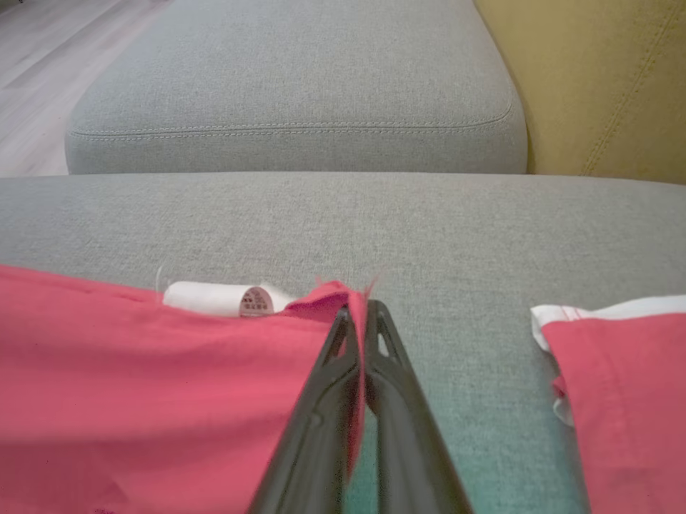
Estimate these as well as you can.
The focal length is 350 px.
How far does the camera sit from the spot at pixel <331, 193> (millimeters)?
249
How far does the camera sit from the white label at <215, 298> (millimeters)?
164
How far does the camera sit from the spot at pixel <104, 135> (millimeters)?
399
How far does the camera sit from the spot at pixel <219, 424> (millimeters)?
127
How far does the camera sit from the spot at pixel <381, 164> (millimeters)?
381
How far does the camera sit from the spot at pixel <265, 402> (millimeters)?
130
